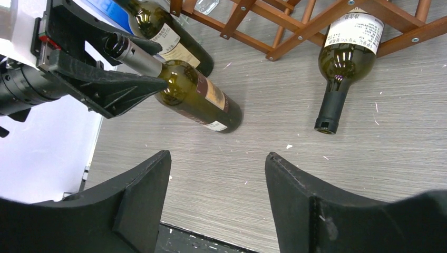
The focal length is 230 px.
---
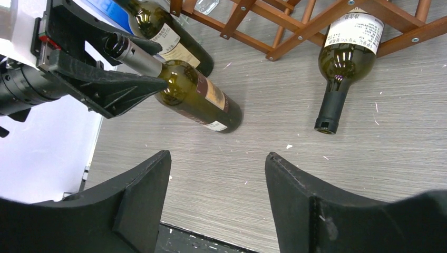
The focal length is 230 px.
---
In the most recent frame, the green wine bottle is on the right.
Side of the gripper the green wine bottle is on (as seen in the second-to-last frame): right
